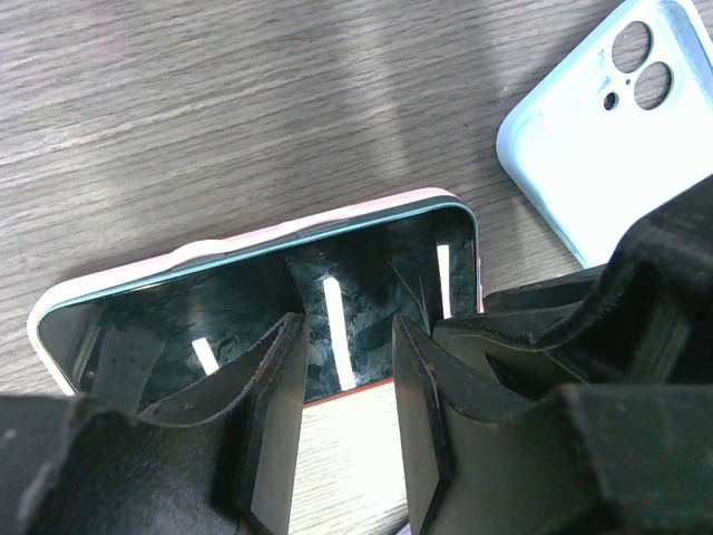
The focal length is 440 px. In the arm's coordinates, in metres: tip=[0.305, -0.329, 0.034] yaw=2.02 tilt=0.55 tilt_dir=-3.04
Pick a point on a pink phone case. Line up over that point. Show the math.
Pink phone case: at (87, 284)
Going straight down, the gripper lands at: (342, 310)
Error right in the picture ≈ -0.083 m
Error up in the picture ≈ 0.014 m
Picture right, in the arm's axes = (cos(yaw), sin(yaw)) = (cos(2.02), sin(2.02)) = (-0.434, 0.901)
Picture up, in the arm's axes = (-sin(yaw), cos(yaw)) = (-0.901, -0.434)
Move = error right * picture right + error up * picture up = -0.083 * (-0.434, 0.901) + 0.014 * (-0.901, -0.434) = (0.023, -0.081) m
Target = tip + move = (0.305, -0.329) + (0.023, -0.081) = (0.328, -0.410) m
Distance to move = sqrt(0.023^2 + (-0.081)^2) = 0.084 m
Already lined up (within 0.02 m)? 0.084 >= 0.02, so no
